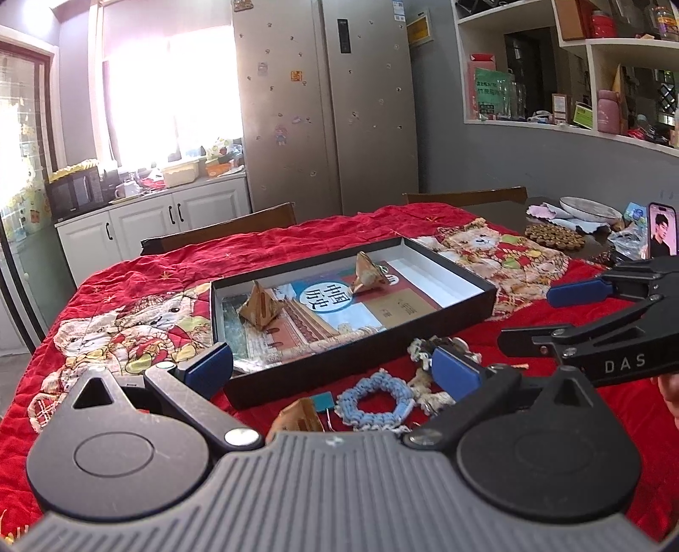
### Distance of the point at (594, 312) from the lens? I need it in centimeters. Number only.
32.4

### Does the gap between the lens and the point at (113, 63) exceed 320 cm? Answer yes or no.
No

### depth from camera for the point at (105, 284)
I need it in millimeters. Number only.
539

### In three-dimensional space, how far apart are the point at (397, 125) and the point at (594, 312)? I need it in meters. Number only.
1.476

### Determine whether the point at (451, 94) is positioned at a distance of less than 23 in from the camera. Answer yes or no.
No

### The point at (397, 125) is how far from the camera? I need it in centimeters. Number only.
154.5

